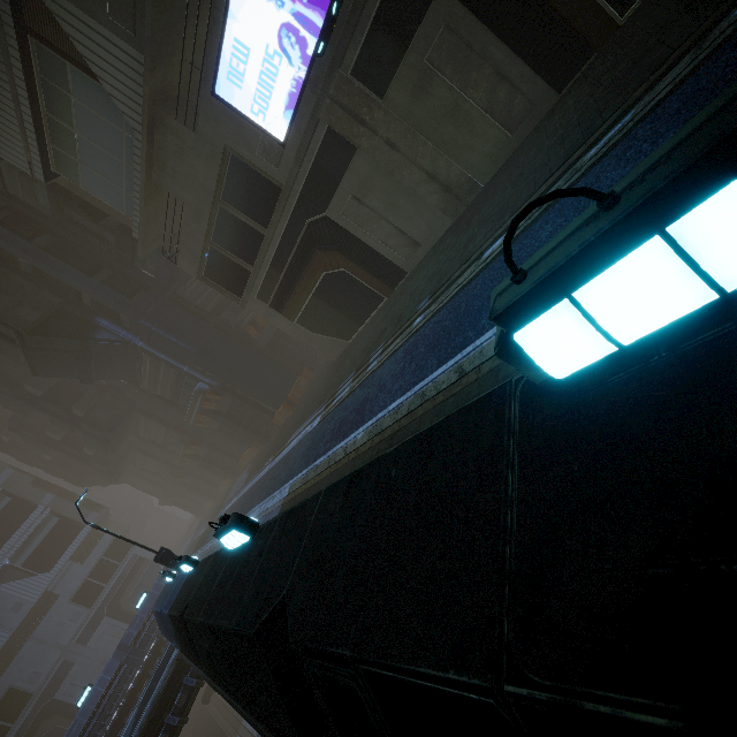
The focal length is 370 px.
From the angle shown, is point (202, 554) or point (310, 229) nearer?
point (310, 229)

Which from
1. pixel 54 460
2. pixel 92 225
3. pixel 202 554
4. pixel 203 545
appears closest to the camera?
pixel 92 225

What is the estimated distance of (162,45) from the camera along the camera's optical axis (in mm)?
12789

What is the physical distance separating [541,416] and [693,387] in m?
0.52

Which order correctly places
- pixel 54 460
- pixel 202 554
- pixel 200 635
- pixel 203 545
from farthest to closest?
pixel 54 460 > pixel 203 545 > pixel 202 554 > pixel 200 635

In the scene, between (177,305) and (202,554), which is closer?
(177,305)

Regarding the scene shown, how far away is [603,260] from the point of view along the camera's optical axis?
1.09 metres

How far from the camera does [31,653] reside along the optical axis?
41.1m

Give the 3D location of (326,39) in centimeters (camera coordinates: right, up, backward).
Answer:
(-126, 987, -1106)

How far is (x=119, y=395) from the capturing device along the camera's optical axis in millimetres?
35188

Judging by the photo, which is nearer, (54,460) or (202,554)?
(202,554)

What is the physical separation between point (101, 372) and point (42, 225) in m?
10.9

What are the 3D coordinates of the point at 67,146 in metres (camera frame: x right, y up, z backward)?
(-14.25, 10.49, -17.44)

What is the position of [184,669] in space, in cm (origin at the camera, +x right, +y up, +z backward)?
(-850, -1393, -1705)

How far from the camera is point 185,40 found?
13.7 metres

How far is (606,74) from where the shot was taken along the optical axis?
8500 mm

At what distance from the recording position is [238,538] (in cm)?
506

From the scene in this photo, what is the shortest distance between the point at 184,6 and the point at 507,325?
18085 mm

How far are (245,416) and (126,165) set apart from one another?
18804 millimetres

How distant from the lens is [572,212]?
6477 millimetres

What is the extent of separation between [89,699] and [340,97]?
3840 cm

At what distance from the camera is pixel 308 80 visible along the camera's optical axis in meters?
12.1

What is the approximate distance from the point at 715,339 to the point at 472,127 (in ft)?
44.2
